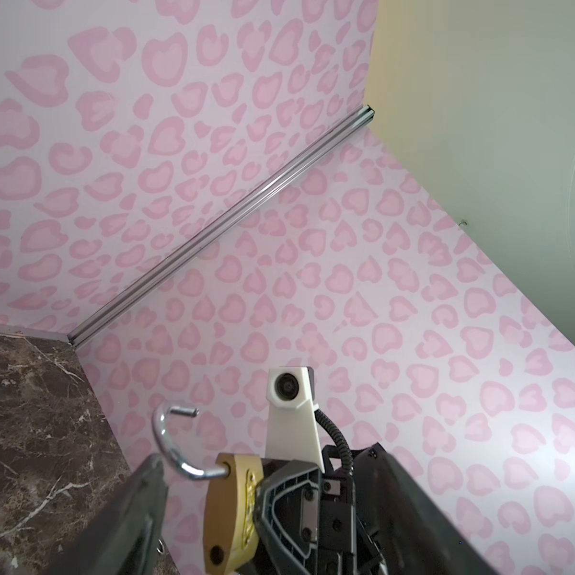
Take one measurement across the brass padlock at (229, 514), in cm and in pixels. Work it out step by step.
Physical span ≈ 3.6 cm
Opposite edges: (205, 513), (253, 516)
Apparent span = √((253 − 205)² + (516 − 513)²) = 48 px
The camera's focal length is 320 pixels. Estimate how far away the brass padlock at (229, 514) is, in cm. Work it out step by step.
Distance from the camera = focal length × physical span / apparent span = 320 × 3.6 / 48 = 24.0 cm
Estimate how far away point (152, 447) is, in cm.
76.6
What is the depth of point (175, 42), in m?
0.45
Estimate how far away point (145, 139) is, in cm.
53.1
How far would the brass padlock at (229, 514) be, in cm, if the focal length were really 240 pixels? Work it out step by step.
Distance from the camera = focal length × physical span / apparent span = 240 × 3.6 / 48 = 18.0 cm
